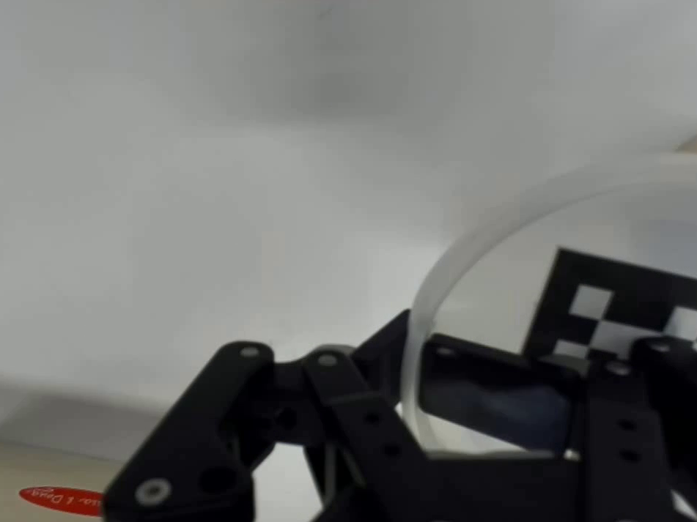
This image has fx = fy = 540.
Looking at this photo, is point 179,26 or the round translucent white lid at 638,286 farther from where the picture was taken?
Point 179,26

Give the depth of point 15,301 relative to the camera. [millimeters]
Roughly 245 mm

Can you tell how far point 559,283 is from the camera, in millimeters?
Roughly 133 mm

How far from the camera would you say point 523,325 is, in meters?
Roughly 0.137 m

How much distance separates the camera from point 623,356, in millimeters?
Roughly 137 mm

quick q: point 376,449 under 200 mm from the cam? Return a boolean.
True

